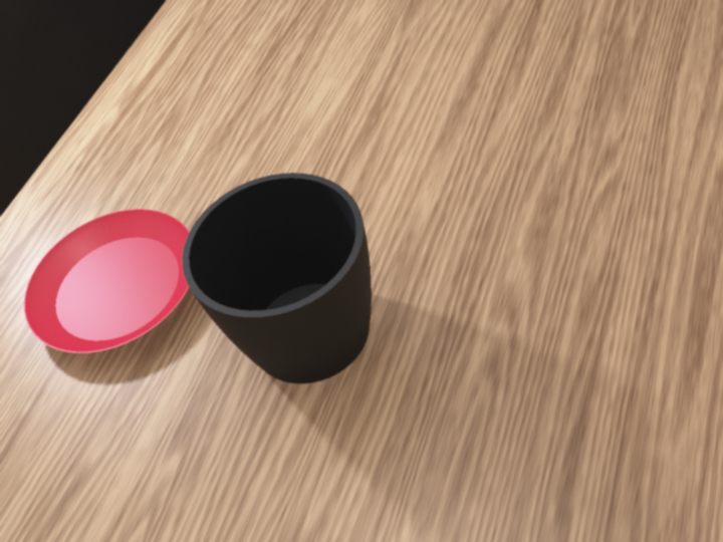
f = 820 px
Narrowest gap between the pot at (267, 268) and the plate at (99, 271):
53 mm
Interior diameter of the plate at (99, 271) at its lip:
147 mm
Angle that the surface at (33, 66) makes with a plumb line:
0 deg
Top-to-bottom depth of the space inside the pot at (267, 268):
106 mm
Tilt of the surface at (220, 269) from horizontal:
83 deg
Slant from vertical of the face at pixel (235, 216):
4 deg
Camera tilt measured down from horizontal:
50 deg
